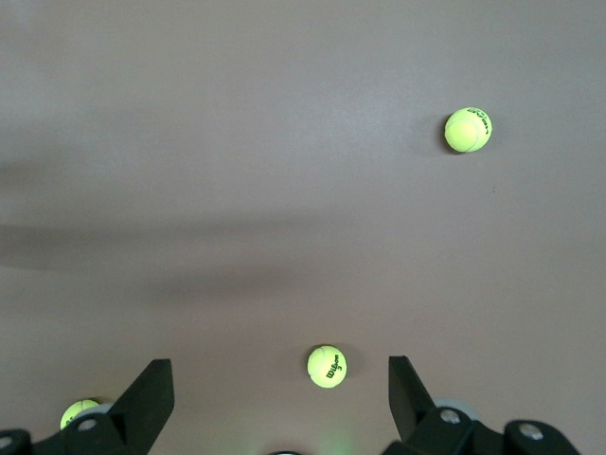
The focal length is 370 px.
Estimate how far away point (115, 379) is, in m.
0.69
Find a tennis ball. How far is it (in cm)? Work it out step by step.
Position in the image: (468, 130)
Edges: (445, 129), (491, 129)
Size in pixels = 491 - 445 = 46 px
True size ≈ 6.6 cm
Distance = focal length · true size / size in pixels = 370 · 6.6 / 46 = 53.1 cm
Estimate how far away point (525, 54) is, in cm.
57.1
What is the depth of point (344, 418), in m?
0.69
